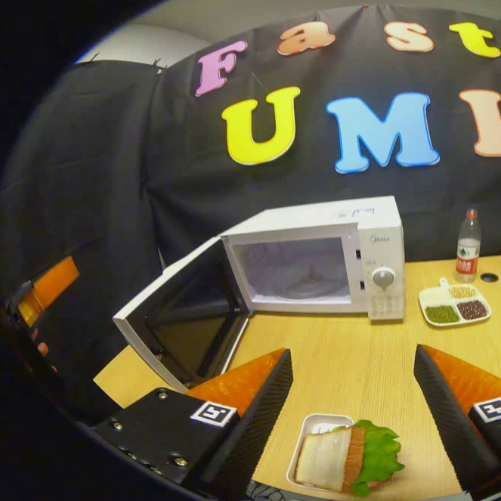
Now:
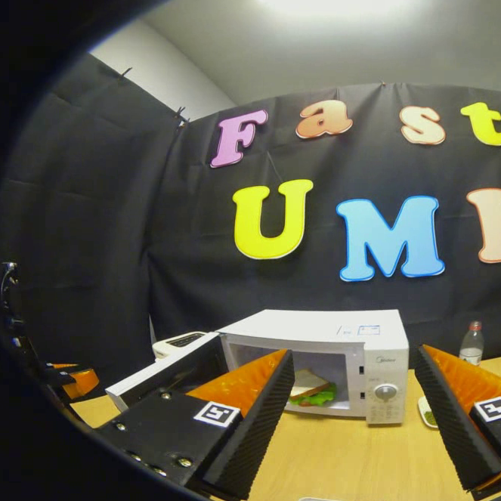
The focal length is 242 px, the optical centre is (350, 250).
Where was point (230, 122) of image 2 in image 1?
[209, 56]
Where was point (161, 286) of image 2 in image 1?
[165, 216]
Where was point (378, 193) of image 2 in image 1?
[367, 92]
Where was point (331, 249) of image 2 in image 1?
[324, 145]
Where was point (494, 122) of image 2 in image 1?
[485, 38]
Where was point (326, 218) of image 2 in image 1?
[317, 118]
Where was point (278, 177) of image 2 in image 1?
[264, 89]
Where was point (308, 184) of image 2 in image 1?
[295, 90]
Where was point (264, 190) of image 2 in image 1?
[252, 102]
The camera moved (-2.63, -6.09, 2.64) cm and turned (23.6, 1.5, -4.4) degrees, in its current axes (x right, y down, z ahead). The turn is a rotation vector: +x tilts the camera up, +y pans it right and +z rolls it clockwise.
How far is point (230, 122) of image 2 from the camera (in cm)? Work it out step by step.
Match in image 1: (209, 56)
Lens distortion: too large to triangulate
Depth ~ 93.2 cm
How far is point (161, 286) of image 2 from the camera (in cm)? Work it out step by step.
Match in image 1: (165, 216)
Lens distortion: too large to triangulate
Depth ~ 85.8 cm
